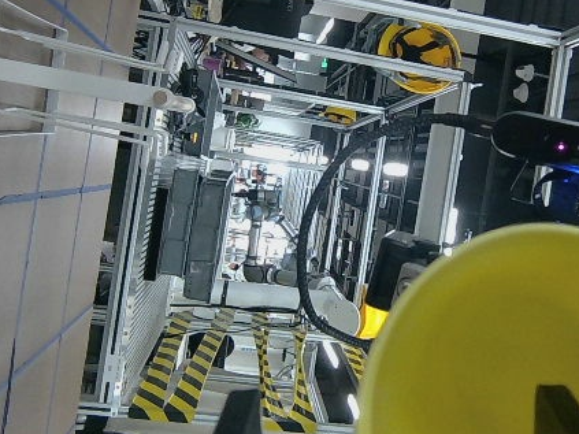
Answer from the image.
relative depth the spot at (23, 73) wrt the spot at (459, 390) (inches): 18.4
relative depth the spot at (419, 71) wrt the spot at (426, 296) (inches): 69.2
relative depth the spot at (80, 32) wrt the spot at (576, 236) (inches): 30.6
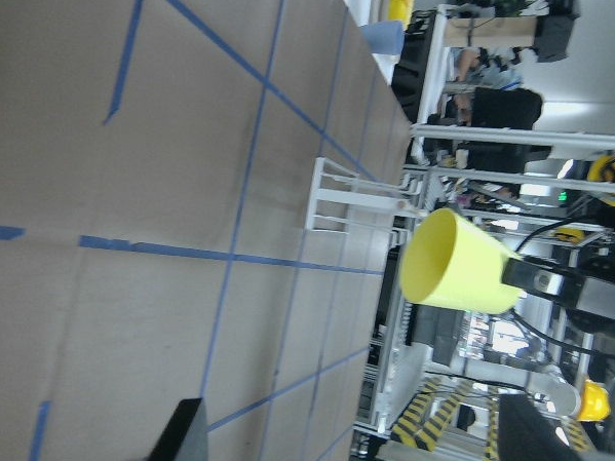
relative depth the spot at (179, 155) wrt the spot at (17, 53) (inches): 7.0
relative depth the spot at (301, 65) wrt the spot at (20, 429) (inches): 14.8
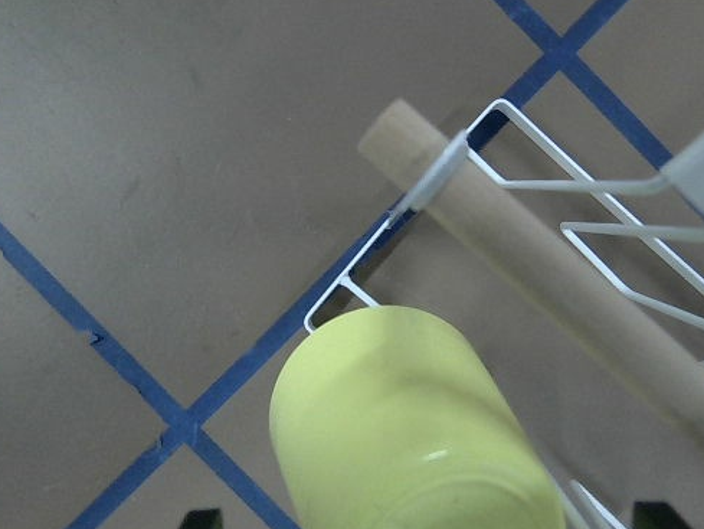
relative depth the spot at (353, 245) wrt the spot at (452, 335) (inches): 3.3
